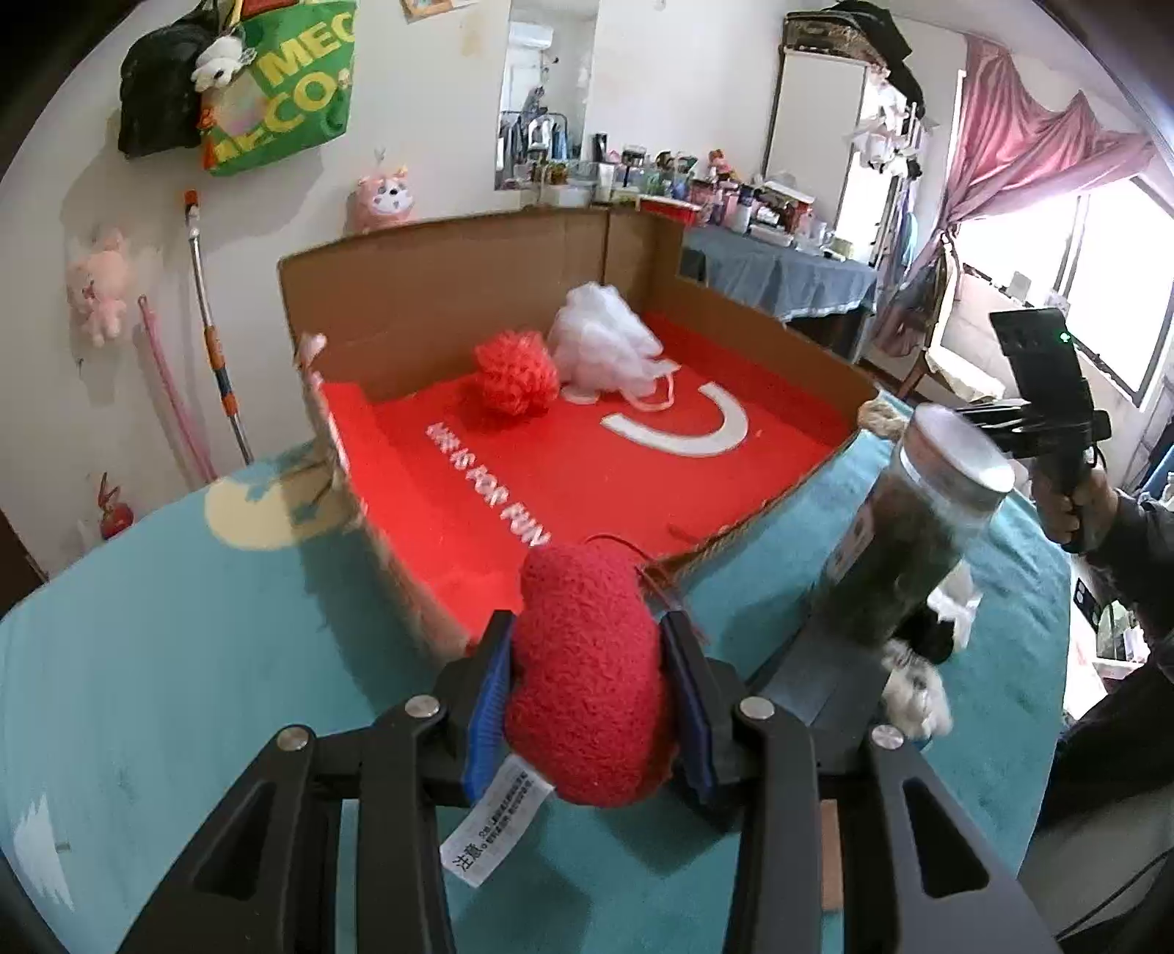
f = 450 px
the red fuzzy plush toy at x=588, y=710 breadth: 1.4 inches
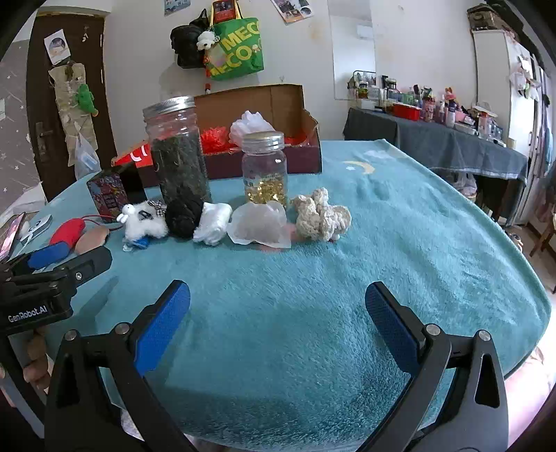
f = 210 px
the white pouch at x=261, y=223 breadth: 1.9 inches
